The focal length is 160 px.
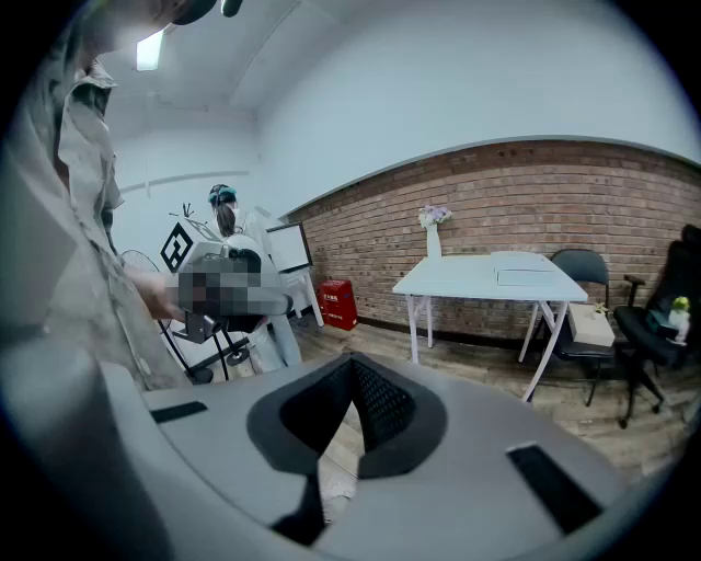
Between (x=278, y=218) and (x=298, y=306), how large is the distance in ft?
4.151

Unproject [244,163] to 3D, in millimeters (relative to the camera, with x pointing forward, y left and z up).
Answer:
(1775, 1470, 1507)

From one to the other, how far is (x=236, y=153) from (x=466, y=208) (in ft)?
8.942

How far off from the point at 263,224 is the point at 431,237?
6.715 feet

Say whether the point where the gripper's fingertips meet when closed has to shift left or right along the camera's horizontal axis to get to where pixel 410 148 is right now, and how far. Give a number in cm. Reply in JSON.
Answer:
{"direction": "right", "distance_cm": 37.7}

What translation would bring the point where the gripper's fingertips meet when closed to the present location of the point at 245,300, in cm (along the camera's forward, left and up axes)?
(6.1, 11.4, 2.3)

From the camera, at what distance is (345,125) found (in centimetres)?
107.4

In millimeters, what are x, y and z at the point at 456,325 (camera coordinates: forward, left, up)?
(1248, -880, -439)

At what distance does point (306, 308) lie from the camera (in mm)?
2395

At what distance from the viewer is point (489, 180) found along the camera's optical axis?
2.569ft

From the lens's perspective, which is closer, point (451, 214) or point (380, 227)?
point (451, 214)

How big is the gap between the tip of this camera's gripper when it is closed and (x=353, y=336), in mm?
1729

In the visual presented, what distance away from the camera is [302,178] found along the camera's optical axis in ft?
5.061

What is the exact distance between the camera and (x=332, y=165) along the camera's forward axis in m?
1.289

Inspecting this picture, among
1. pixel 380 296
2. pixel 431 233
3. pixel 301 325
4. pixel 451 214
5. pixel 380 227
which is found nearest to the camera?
pixel 451 214

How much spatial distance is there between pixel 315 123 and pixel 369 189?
0.854 metres

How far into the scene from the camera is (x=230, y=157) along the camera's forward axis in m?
1.633

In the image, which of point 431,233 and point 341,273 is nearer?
point 431,233

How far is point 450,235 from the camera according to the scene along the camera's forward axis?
41.54 inches

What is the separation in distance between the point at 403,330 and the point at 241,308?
1636 millimetres

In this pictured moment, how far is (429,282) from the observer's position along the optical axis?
0.757 m

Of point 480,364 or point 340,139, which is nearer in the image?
point 480,364

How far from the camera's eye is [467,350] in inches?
45.46

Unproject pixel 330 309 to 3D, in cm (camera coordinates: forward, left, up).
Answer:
(188.6, 26.2, -40.7)

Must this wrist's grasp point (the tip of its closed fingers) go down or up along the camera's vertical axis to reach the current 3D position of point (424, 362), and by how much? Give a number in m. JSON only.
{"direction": "down", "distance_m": 0.652}

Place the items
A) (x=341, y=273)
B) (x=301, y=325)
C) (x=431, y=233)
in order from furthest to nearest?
1. (x=301, y=325)
2. (x=341, y=273)
3. (x=431, y=233)

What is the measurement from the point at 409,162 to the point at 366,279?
1099 millimetres
